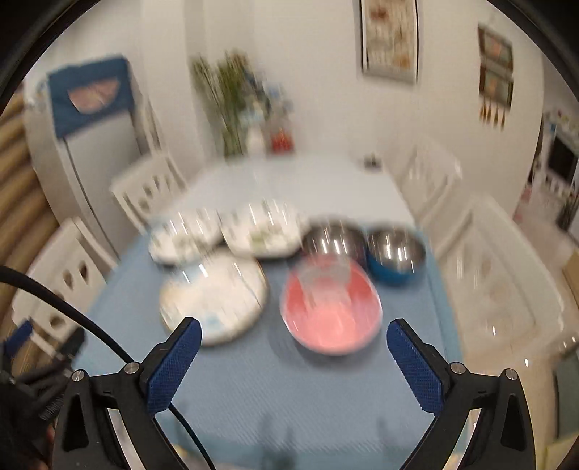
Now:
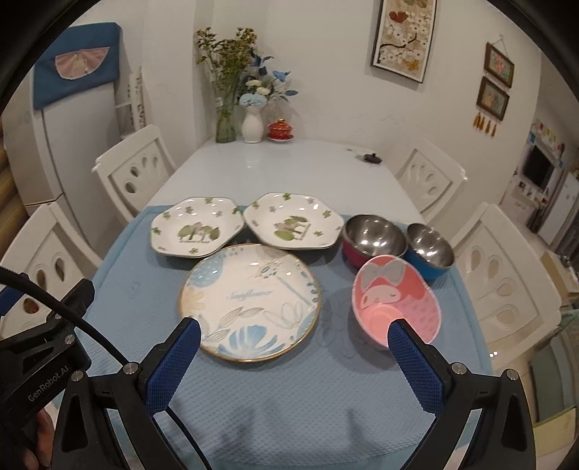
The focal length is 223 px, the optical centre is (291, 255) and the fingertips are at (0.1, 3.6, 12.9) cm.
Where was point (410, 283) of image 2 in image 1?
[356, 287]
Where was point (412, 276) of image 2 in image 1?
[359, 280]
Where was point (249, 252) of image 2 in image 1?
[219, 258]
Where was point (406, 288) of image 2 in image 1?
[353, 292]
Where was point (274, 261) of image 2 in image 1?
[238, 266]
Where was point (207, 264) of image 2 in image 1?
[182, 271]
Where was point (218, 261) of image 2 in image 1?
[192, 268]
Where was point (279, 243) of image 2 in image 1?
[249, 250]
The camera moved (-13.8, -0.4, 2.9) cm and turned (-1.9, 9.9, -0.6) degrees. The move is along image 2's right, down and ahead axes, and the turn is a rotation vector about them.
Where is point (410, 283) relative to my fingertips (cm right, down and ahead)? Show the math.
In image 1: (356, 287)
Lens distortion: too large to triangulate
Depth by eye ≈ 29.5 cm
Right of the camera ≈ 17.6 cm
Down from the camera ≈ 4.2 cm
Offset = (right, down, depth) − fingertips = (17.6, 4.2, 29.5) − (0.1, 3.6, 12.9) = (17.5, 0.6, 16.6) cm
Would the fingertips close on that exact spot? no
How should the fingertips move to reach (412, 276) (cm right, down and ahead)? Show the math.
In image 1: (359, 280)
Lens distortion: too large to triangulate
Depth by eye ≈ 29.1 cm
Right of the camera ≈ 17.8 cm
Down from the camera ≈ 3.1 cm
Offset = (right, down, depth) − fingertips = (17.8, 3.1, 29.1) − (0.1, 3.6, 12.9) = (17.7, -0.5, 16.2) cm
Would the fingertips close on that exact spot? no
